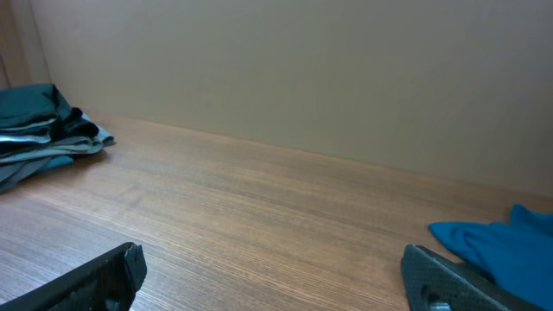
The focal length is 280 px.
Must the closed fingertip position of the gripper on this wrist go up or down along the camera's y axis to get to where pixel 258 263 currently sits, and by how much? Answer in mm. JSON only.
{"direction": "down", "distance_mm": 96}

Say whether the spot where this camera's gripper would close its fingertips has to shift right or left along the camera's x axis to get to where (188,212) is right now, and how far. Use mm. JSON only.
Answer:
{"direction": "left", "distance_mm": 128}

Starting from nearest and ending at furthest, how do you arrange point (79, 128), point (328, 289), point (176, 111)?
point (328, 289), point (79, 128), point (176, 111)

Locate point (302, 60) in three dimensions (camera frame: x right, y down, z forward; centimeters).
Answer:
(5.9, -18.9, 56.7)

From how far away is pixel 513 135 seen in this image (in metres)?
0.49

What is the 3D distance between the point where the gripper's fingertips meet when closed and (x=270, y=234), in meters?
0.30

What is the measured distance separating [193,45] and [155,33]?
0.358 feet

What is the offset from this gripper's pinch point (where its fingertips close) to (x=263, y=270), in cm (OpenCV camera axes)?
(-1.2, 10.1, 23.3)

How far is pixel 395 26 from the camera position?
485 millimetres

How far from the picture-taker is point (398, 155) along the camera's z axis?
0.57 metres

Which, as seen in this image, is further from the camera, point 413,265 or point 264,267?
point 264,267

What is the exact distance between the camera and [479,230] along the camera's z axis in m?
0.39

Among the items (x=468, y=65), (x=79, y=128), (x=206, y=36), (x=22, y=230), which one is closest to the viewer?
(x=22, y=230)

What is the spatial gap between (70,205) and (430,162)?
641mm

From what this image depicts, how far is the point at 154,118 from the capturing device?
78.2cm

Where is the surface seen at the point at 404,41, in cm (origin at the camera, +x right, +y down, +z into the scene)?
(23.0, -19.8, 48.9)

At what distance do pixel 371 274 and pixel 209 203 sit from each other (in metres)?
0.26

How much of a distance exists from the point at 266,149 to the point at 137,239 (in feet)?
1.14

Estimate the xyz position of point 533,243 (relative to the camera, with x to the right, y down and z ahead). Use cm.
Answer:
(33.3, 11.4, 35.7)

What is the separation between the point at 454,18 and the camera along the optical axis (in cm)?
45.1

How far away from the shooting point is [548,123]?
1.519 feet

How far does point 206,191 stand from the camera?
47.8cm

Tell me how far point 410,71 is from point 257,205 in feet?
1.19

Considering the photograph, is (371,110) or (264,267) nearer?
(264,267)

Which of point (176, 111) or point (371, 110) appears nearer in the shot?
point (371, 110)

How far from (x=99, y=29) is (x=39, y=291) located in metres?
0.85

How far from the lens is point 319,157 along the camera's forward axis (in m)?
0.62
